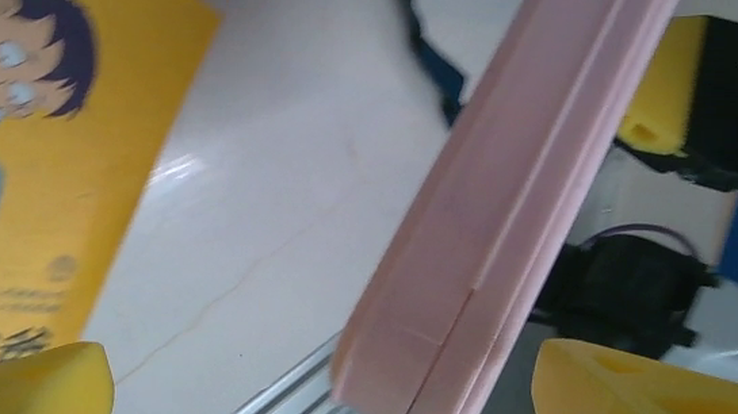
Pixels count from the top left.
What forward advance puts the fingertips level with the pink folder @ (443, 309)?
0.6 in.
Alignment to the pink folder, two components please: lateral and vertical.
Right 1.0 in, then up 0.0 in.
